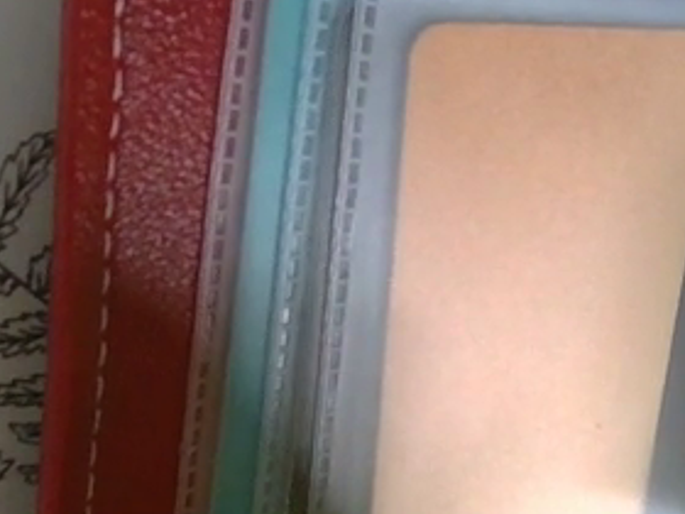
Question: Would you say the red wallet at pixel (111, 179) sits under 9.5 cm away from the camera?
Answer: yes

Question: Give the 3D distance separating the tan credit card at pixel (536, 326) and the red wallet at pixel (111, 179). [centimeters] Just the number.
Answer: 4.4

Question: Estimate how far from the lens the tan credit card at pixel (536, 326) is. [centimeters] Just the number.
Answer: 9.3

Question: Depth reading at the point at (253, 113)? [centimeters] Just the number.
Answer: 7.6

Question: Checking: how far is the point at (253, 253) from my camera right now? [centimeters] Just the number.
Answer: 7.9

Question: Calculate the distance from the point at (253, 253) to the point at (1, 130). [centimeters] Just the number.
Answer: 2.2

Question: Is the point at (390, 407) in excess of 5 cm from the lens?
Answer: yes

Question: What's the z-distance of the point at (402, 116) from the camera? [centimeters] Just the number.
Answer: 8.0

